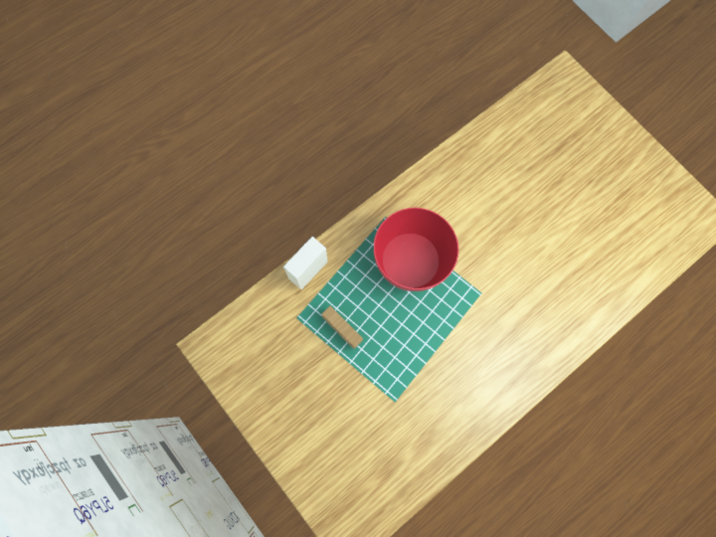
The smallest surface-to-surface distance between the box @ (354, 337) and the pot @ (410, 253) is 10.7 cm.
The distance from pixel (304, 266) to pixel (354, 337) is 16.0 cm.
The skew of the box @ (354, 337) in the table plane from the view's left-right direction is 45 deg.
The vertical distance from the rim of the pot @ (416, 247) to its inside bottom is 8.8 cm.
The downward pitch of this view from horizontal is 76 deg.
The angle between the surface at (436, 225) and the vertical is 11 deg.
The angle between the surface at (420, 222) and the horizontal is 76 deg.
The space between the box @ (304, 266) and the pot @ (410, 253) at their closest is 8.6 cm.
